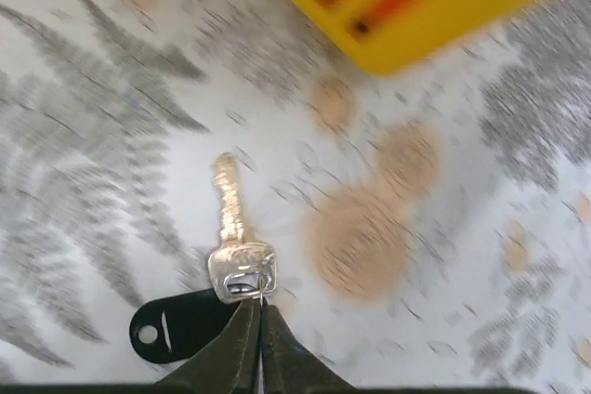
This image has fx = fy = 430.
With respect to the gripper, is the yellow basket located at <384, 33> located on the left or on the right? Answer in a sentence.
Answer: With respect to the fingers, the yellow basket located at <384, 33> is located on the right.
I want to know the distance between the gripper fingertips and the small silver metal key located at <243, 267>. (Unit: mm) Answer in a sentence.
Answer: The small silver metal key located at <243, 267> sits 17 millimetres from the gripper's fingertips.
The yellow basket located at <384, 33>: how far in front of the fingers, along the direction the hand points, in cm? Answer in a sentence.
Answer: The forward distance from the fingertips along the gripper's axis to the yellow basket located at <384, 33> is 6.3 centimetres.
